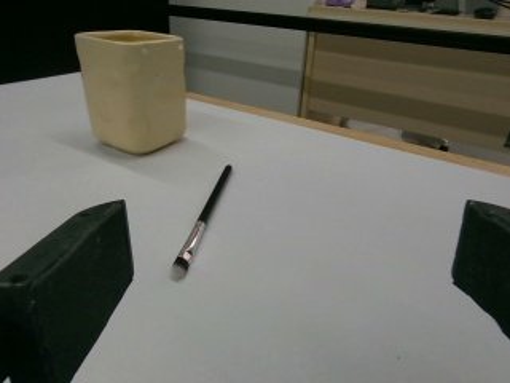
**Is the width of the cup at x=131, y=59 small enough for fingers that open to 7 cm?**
No

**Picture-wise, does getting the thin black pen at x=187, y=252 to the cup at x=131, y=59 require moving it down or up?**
up

